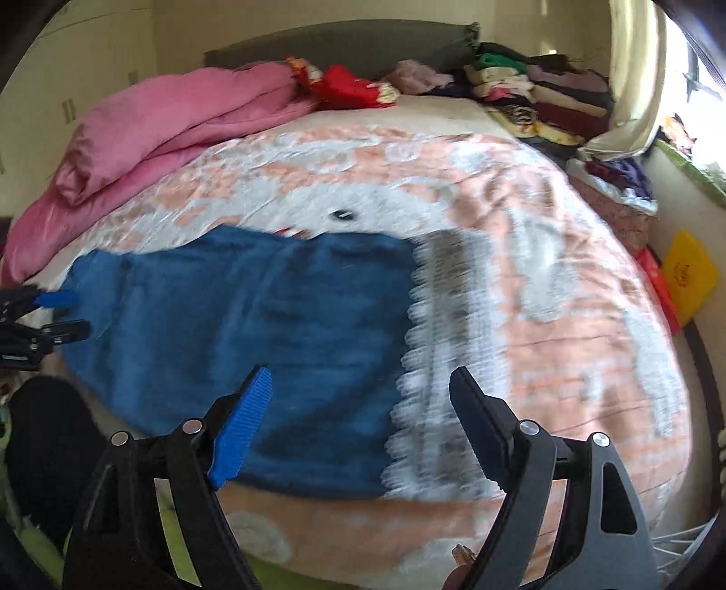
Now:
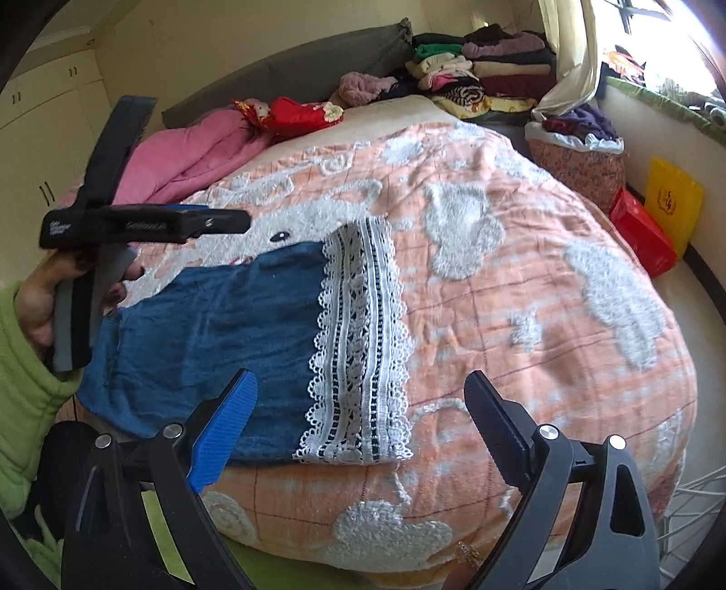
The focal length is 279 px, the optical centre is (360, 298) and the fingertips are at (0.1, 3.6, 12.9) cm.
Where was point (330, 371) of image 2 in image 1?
[423, 396]
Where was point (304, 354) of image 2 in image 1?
[387, 372]
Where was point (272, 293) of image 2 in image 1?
[346, 288]
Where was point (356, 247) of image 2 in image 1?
[457, 261]
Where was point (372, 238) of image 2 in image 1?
[475, 256]
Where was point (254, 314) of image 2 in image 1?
[321, 309]
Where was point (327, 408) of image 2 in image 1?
[417, 438]
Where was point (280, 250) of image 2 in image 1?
[353, 236]
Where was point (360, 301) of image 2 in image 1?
[462, 326]
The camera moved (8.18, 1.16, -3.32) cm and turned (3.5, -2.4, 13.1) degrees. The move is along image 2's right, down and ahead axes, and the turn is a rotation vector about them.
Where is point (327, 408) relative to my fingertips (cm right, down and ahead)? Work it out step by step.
In image 1: (417, 438)
Lens distortion: too large to triangulate
Estimated depth ≈ 16.9 cm
Right of the camera ≈ -2.1 cm
Down from the camera ≈ 7.1 cm
Offset = (right, down, depth) − fingertips = (-2.1, 7.1, 16.9) − (0.1, 3.6, 12.9) = (-2.2, 3.5, 4.0) cm
Between the fingers? no
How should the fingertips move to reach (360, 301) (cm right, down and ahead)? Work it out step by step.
In image 1: (462, 326)
Lens distortion: small
Corrected for the turn = (462, 326) rotated by (-3.5, 2.4, -13.1) degrees = (482, 318)
Disparity in x = 482 − 360 = 122 px
Pixels from centre = 482 − 360 = 122 px
Depth = (focal length × move right − pixels from centre × move ahead) / disparity = (279 × 8.18 − 122 × (-3.32)) / 122 = (2282.22 − (-405.04)) / 122 = 2687.26 / 122 = 22.0 cm
Right of the camera = (x − centre x) × depth / focal length = (360 − 360) × 22.0 / 279 = 0.0 cm
Down from the camera = (y − centre y) × depth / focal length = (301 − 298) × 22.0 / 279 = 0.2 cm
Offset = (right, down, depth) − fingertips = (0.0, 0.2, 22.0) − (0.1, 3.6, 12.9) = (-0.1, -3.4, 9.1) cm
Between the fingers? no
